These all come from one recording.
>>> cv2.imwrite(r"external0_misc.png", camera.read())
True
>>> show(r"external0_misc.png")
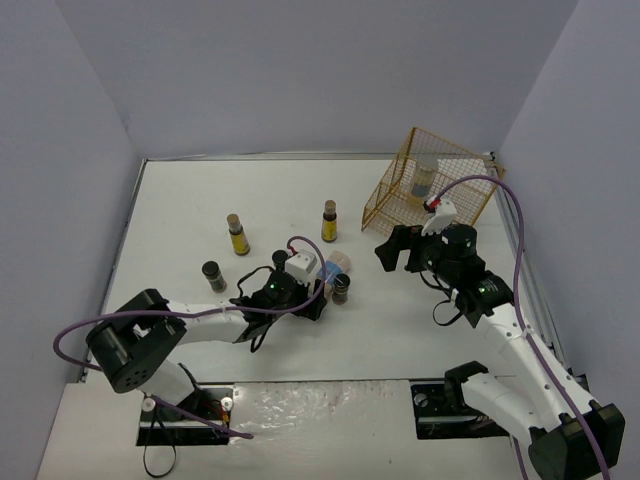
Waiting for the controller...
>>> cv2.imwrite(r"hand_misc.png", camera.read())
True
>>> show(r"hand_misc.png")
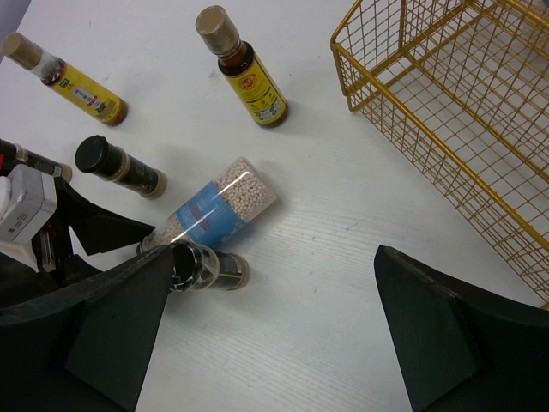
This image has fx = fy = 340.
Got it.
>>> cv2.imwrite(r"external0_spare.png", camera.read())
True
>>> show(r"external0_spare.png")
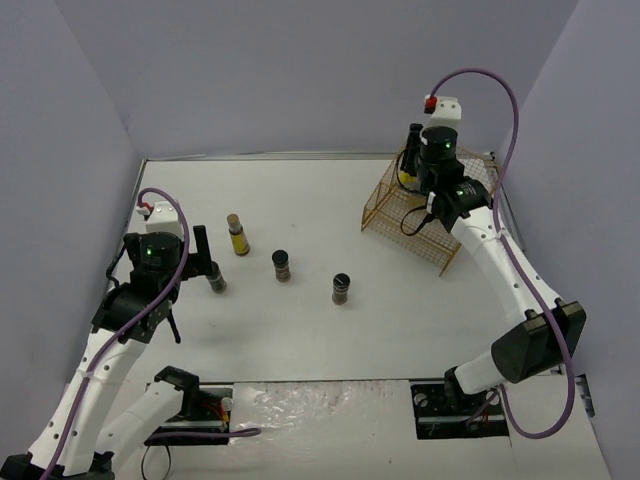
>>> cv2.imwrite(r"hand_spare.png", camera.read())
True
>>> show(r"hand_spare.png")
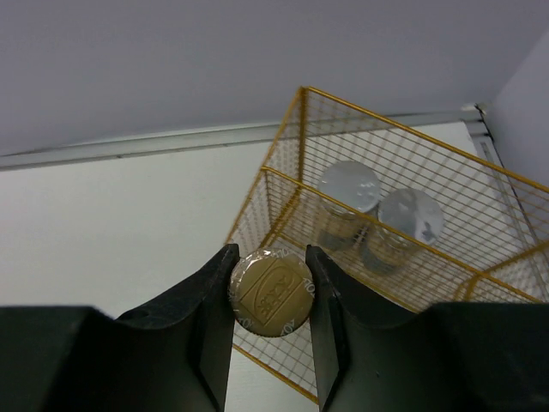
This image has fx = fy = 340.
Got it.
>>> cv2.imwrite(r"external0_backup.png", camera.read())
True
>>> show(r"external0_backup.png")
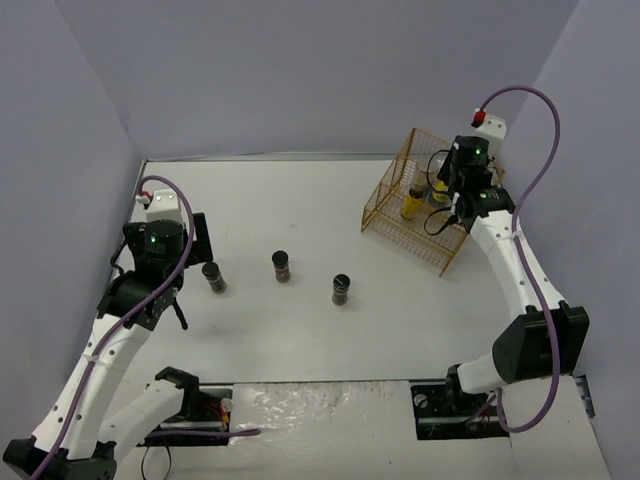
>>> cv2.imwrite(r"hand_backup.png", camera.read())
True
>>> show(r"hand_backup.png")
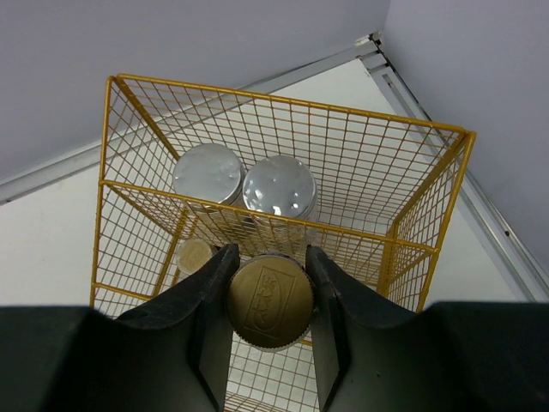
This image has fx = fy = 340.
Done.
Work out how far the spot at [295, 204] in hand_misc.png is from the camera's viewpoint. Maybe 36.2 centimeters.
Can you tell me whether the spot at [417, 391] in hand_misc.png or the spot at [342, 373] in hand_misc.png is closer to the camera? The spot at [417, 391] in hand_misc.png is in front.
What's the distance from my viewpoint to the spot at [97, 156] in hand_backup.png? The depth is 51.6 centimeters.
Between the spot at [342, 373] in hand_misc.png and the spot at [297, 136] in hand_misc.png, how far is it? That's roughly 24.5 centimeters.
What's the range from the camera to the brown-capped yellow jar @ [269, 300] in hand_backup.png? 10.4 centimeters.
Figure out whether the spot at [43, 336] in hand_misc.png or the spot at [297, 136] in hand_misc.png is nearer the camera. Pretty sure it's the spot at [43, 336] in hand_misc.png.
